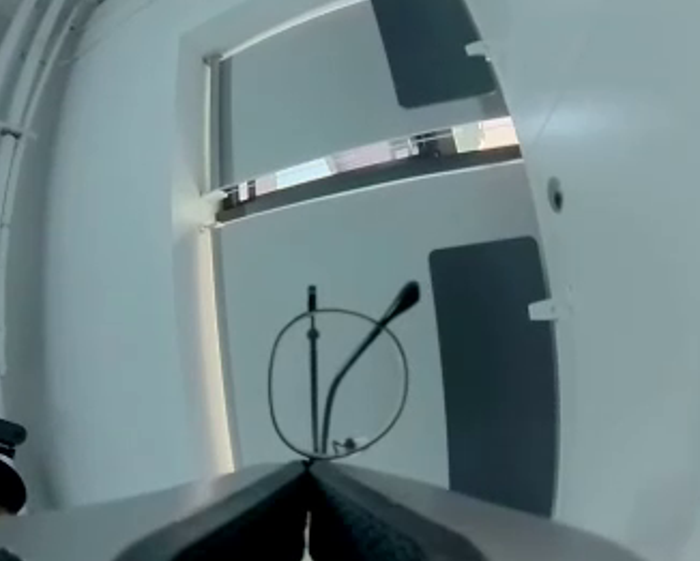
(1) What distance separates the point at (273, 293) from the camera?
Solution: About 0.983 metres from the camera.
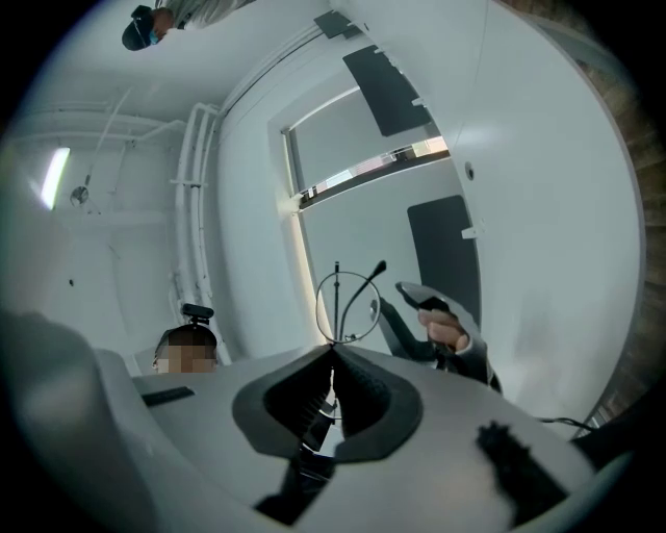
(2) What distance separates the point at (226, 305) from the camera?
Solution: About 1.512 metres from the camera.
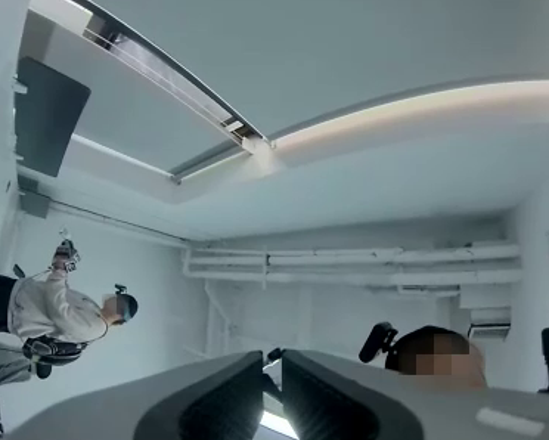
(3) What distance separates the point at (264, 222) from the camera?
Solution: About 1.723 metres from the camera.
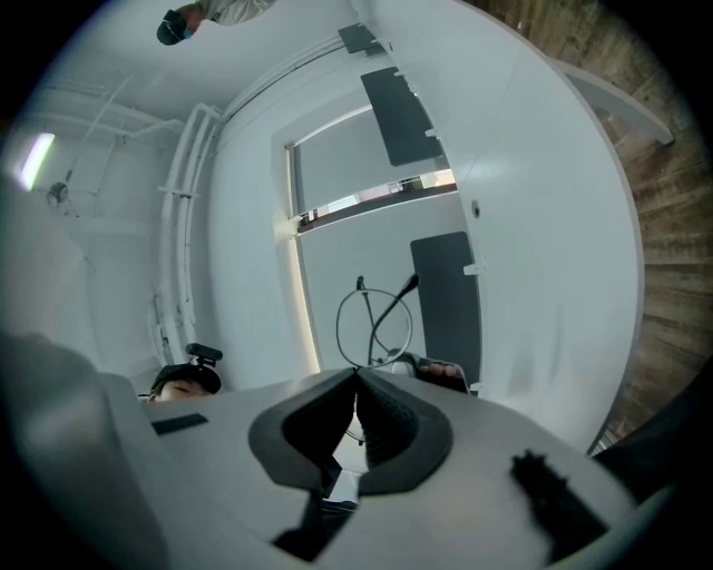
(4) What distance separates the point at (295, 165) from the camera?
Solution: About 1.051 metres from the camera.
